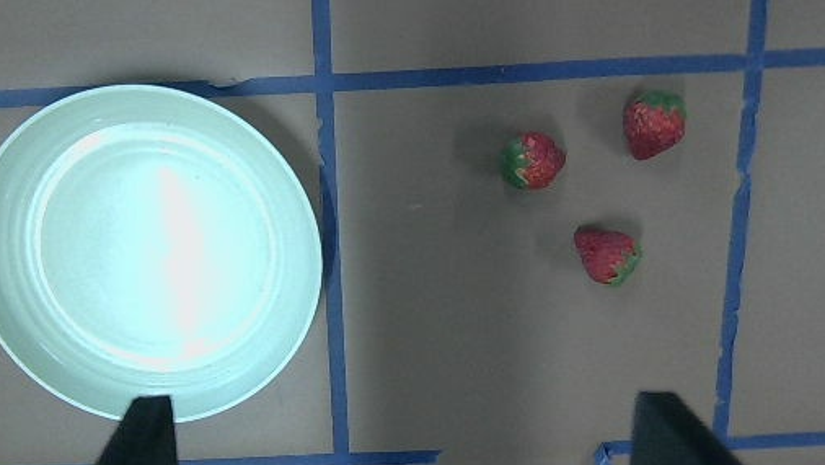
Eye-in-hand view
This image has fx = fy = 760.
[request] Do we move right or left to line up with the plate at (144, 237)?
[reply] Confirmed: left.
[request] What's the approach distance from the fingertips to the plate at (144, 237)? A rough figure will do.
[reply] Something like 28 centimeters.
